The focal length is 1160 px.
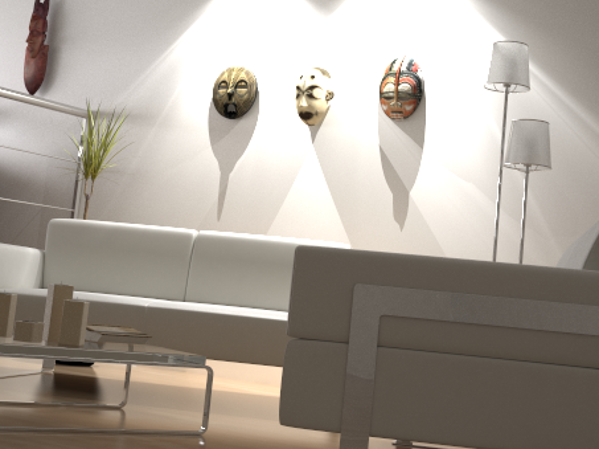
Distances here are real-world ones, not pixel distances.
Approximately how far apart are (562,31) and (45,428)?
323 centimetres

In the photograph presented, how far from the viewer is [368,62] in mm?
6124

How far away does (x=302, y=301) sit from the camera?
2548 mm

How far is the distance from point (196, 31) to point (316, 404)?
4613 mm

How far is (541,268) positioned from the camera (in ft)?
8.15

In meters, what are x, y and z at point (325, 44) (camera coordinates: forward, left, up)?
(6.29, -0.14, 0.99)

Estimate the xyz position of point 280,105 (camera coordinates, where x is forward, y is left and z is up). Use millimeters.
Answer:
(6418, 103, 665)

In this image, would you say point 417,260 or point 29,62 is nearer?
point 417,260

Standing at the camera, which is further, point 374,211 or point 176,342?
point 374,211

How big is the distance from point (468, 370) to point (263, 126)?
4.12 metres

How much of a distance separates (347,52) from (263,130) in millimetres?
661

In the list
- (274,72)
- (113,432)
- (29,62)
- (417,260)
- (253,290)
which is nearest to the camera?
(417,260)

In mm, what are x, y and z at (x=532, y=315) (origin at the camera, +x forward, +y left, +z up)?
(2462, -492, -191)

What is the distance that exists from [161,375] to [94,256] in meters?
0.97

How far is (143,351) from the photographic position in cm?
372

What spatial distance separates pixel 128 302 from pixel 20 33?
3.47 meters

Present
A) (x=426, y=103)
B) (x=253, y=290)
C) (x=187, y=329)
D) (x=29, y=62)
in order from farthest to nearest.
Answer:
(x=29, y=62) > (x=426, y=103) > (x=253, y=290) > (x=187, y=329)

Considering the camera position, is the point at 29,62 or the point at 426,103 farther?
the point at 29,62

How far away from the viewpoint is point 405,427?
8.17 feet

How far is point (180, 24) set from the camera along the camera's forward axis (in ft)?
22.6

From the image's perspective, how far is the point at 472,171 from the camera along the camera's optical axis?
5715 millimetres

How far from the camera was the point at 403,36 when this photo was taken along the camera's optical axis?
602cm

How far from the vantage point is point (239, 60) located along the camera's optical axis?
6.62m
